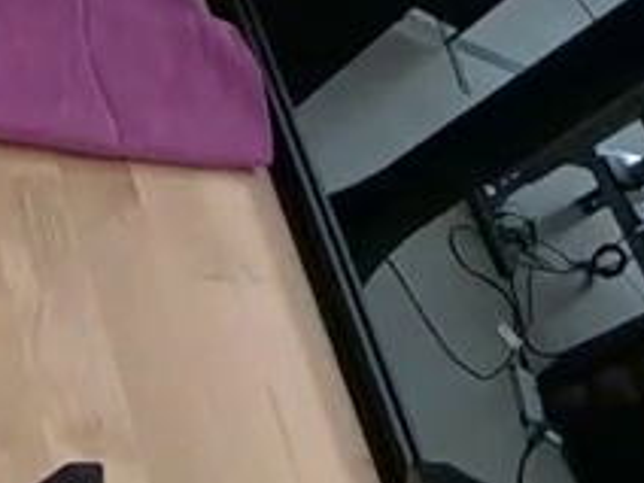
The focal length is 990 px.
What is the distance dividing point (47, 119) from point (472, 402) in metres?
2.012

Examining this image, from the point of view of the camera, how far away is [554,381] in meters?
2.623

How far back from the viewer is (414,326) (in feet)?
7.719

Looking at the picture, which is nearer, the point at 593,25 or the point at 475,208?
the point at 593,25

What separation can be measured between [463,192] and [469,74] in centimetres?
148.9

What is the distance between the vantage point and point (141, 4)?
550mm

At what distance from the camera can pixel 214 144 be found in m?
0.547

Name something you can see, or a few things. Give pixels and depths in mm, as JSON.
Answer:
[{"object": "folded purple cloth", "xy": [65, 37], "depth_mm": 493}]

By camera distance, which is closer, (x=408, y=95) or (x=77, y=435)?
(x=77, y=435)

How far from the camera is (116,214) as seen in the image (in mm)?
479

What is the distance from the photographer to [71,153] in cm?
47.5

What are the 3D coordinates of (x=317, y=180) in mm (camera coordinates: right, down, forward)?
(-5, -35, 591)

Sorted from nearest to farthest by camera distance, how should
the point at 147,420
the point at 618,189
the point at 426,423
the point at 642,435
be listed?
1. the point at 147,420
2. the point at 426,423
3. the point at 642,435
4. the point at 618,189

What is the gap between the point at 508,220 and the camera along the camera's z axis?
9.928ft

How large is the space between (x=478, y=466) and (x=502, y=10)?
1.974m

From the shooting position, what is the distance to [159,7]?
559mm

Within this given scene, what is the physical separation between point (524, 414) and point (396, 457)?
2.063 m

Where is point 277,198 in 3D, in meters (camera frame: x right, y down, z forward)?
(-0.028, -0.024, 0.588)
